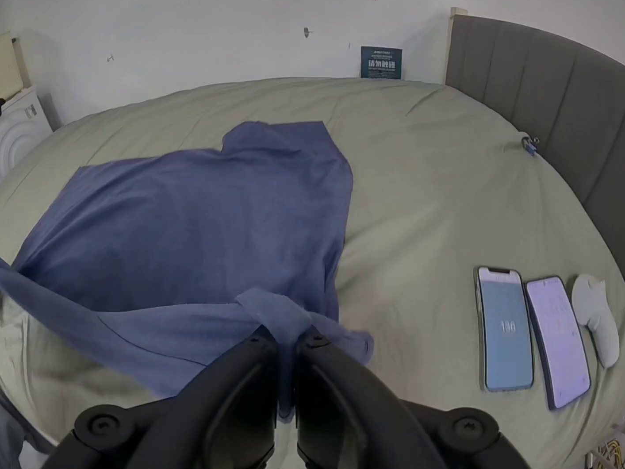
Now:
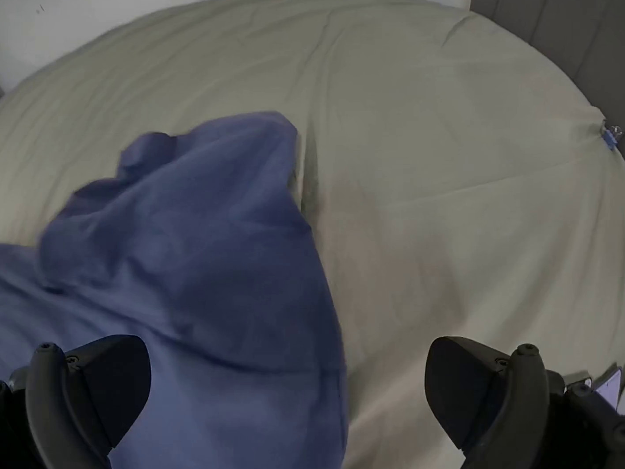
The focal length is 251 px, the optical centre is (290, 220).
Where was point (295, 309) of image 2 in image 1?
[319, 209]
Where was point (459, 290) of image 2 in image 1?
[392, 206]
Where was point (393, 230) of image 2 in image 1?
[360, 187]
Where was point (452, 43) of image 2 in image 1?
[413, 111]
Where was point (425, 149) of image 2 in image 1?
[379, 161]
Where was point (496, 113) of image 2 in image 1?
[427, 145]
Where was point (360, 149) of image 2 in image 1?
[347, 162]
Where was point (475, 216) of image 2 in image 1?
[402, 183]
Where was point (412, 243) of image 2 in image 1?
[369, 191]
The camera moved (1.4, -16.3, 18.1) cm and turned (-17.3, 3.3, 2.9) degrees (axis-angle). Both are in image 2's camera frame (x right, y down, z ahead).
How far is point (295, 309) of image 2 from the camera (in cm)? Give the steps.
Match in image 1: (319, 209)
Lens distortion: small
With the camera's turn undone = (319, 209) rotated by (17.3, -3.3, -2.9) degrees = (303, 129)
Disparity in y = 129 - 309 = -180 px
Pixels from centre = 129 - 220 = -91 px
Depth = (focal length × move down - pixels from centre × move ahead) / disparity = (251 × (-16.3) - (-91) × 18.1) / (-180) = (-4091.3 - (-1647.1)) / (-180) = -2444.2 / (-180) = 13.6 cm
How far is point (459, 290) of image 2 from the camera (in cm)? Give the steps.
Match in image 1: (392, 206)
Lens distortion: too large to triangulate
Depth by eye ≈ 12.6 cm
